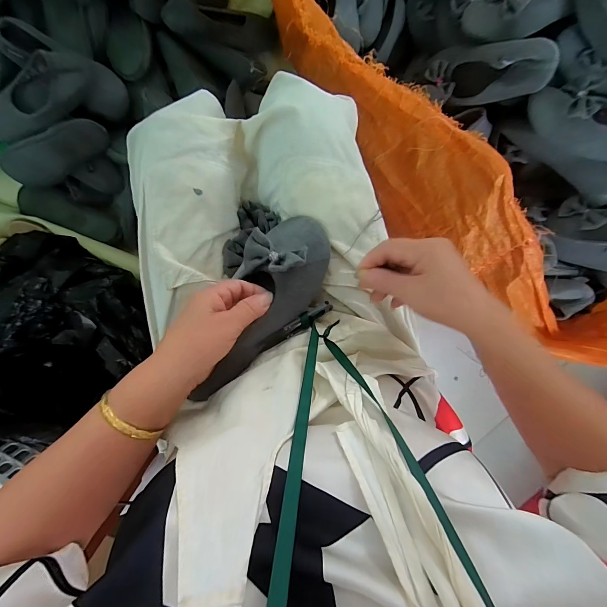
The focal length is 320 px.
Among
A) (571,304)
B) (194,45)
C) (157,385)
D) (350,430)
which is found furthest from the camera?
(194,45)

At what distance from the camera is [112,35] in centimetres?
66.7

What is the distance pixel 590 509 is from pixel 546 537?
81 millimetres

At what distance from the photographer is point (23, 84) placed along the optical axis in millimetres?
623

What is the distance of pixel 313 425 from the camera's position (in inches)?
9.28

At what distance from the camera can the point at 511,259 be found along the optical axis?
53.6 cm

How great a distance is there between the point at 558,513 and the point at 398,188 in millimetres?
523

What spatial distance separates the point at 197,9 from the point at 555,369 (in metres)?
0.848

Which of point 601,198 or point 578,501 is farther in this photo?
point 601,198

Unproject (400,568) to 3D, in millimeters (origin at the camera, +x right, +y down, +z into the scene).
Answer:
(48, 130, 157)

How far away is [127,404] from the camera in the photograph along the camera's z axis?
25.9 cm

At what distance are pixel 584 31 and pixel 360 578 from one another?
0.782 metres

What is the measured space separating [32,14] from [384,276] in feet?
2.955

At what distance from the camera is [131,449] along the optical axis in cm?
28.9

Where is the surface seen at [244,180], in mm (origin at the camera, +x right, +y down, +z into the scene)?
(-82, -171, 443)

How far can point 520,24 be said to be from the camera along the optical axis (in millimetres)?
513

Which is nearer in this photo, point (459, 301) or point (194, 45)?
point (459, 301)

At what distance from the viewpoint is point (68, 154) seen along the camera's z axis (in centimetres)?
64.5

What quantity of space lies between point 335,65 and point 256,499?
0.690 m

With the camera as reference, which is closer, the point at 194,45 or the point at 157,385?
the point at 157,385

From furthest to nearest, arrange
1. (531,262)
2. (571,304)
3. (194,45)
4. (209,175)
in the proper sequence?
(194,45) → (571,304) → (531,262) → (209,175)

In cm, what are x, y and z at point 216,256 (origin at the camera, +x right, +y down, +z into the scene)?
(-10.8, -5.9, 39.6)

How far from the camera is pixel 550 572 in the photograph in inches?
6.44
